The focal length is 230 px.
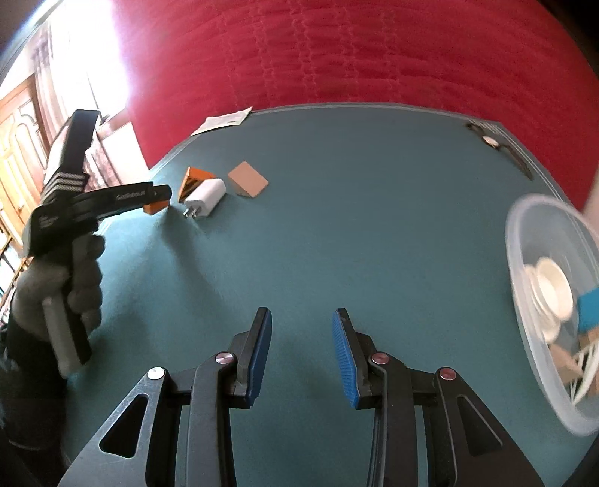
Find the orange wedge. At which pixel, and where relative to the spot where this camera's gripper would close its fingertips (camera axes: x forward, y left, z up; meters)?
(155, 208), offset (0.100, 0.170, 0.091)

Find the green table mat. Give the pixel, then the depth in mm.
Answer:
(337, 224), 193 mm

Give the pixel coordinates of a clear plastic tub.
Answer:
(524, 244)

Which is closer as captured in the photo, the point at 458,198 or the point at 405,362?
the point at 405,362

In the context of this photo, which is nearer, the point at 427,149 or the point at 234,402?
the point at 234,402

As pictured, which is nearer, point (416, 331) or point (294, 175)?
point (416, 331)

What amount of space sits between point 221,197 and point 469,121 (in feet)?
1.68

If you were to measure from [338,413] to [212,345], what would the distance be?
91mm

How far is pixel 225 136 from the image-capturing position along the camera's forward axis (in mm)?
413

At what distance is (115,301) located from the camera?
0.585 feet

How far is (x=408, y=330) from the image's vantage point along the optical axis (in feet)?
0.41

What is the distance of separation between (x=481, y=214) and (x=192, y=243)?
288 millimetres

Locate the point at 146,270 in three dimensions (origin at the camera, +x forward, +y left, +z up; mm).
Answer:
(198, 156, -16)

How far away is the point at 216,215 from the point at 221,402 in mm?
208

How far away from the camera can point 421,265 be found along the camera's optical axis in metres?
0.15

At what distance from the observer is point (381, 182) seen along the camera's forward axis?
223 mm

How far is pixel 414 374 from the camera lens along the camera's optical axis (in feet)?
0.23

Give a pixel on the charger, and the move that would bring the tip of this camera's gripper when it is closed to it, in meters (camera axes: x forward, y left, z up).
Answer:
[208,198], offset (0.097, 0.098, 0.096)

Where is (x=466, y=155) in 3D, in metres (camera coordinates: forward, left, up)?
(0.245, -0.237, 0.142)

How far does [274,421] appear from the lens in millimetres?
103

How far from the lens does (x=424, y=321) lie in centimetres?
12.5
